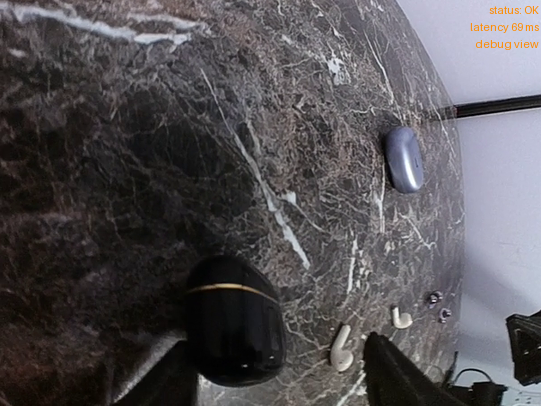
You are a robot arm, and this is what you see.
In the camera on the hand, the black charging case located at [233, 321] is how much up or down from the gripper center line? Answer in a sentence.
The vertical component of the black charging case located at [233, 321]'s offset from the gripper axis, in the wrist image, is 12mm up.
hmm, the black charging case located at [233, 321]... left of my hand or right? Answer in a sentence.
For alignment with the black charging case located at [233, 321], the direction of travel is left.
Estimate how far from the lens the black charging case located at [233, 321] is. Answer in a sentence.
The black charging case located at [233, 321] has a depth from the camera of 92mm.
